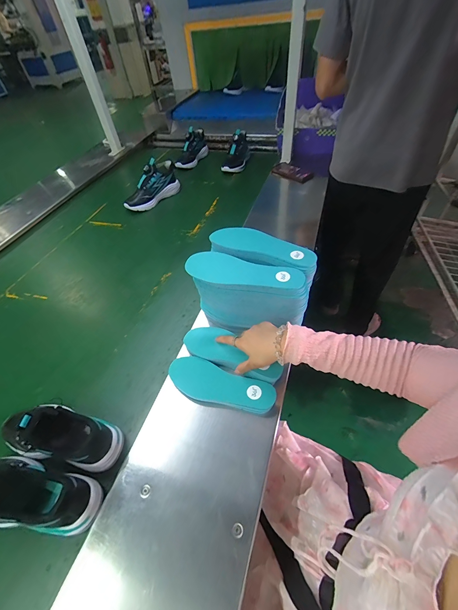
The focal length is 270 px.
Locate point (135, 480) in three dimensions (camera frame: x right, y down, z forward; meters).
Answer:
(-0.152, 0.286, 0.444)

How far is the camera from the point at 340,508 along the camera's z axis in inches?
17.23

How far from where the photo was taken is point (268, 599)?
1.396ft

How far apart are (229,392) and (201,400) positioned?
0.179 feet

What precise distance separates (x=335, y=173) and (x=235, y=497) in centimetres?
109.6

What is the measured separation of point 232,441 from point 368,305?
1200 millimetres

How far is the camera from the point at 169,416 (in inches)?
20.42

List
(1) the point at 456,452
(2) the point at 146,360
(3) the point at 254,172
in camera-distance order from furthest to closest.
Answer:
(3) the point at 254,172 → (2) the point at 146,360 → (1) the point at 456,452

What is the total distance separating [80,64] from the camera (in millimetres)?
1116

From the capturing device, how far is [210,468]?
449mm

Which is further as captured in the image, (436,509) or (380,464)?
(380,464)

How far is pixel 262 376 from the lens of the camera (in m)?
0.520

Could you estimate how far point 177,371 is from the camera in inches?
21.54

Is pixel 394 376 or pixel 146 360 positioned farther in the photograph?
pixel 146 360

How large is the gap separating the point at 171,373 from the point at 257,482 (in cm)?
24.4

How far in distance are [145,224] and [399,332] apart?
1.324 metres

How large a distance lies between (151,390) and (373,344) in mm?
440

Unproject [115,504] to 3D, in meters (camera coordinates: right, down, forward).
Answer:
(-0.177, 0.311, 0.425)

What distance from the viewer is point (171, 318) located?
69.3cm

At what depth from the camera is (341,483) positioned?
48.9 centimetres

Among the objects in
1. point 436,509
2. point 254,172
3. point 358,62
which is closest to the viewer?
point 436,509

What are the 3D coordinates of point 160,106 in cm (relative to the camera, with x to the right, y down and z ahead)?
(-51.9, -150.3, 205.5)

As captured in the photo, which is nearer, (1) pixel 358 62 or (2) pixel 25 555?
(2) pixel 25 555
